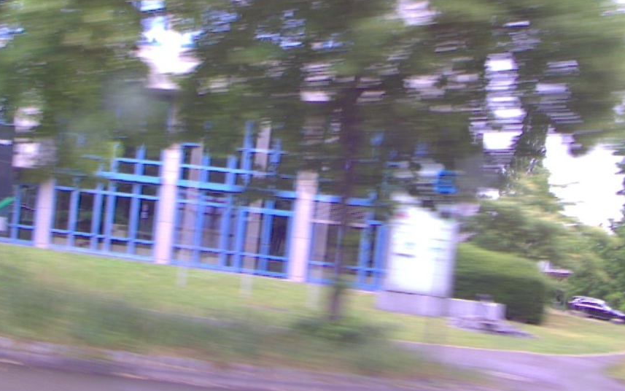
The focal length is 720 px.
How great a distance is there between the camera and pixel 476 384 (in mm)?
10660

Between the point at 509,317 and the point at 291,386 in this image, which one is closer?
the point at 291,386

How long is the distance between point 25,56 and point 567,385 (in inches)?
402

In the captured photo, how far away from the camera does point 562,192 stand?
34683 millimetres

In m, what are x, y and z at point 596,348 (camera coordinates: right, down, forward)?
(8.18, 4.20, 19.94)

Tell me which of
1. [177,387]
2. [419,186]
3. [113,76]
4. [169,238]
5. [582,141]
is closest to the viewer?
[177,387]

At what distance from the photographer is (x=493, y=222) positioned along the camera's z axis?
92.4ft

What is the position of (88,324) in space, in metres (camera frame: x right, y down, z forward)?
(-3.10, 1.72, 10.02)

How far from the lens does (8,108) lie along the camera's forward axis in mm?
11295

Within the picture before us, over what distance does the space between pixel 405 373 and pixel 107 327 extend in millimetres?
4214

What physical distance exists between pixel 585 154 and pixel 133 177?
73.9ft

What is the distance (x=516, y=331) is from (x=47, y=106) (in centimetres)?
1350

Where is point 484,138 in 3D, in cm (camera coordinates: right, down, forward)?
(280, -89, 1176)

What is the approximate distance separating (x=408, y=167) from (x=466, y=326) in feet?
31.2

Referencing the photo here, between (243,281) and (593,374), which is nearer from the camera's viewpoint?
(593,374)

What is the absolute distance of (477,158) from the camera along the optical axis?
37.8ft

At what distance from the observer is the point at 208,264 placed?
29592 millimetres

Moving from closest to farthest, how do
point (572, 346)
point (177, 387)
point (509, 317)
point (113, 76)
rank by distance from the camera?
point (177, 387) < point (113, 76) < point (572, 346) < point (509, 317)

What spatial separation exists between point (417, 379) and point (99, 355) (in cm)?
440

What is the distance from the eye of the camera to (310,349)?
34.2 feet

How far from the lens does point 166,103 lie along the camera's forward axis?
1252 inches

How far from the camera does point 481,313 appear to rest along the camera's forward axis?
865 inches

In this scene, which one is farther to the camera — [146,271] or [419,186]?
[146,271]
